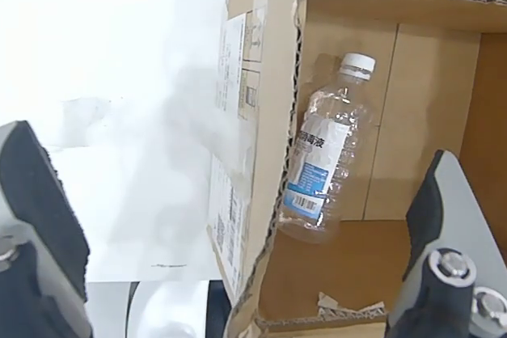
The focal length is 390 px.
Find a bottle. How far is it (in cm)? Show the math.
Location: (335, 115)
Edge pixels: (300, 238), (353, 53)
Apparent span = √((353 - 300)² + (238 - 53)²) = 192 px
True span ≈ 18.0 cm
Depth = focal length · true span / apparent span = 390 · 18.0 / 192 = 36.6 cm
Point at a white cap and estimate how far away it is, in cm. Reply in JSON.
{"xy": [357, 65], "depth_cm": 35.3}
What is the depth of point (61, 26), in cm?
33.6
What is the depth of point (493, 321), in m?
0.08
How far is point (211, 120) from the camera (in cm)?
38.6
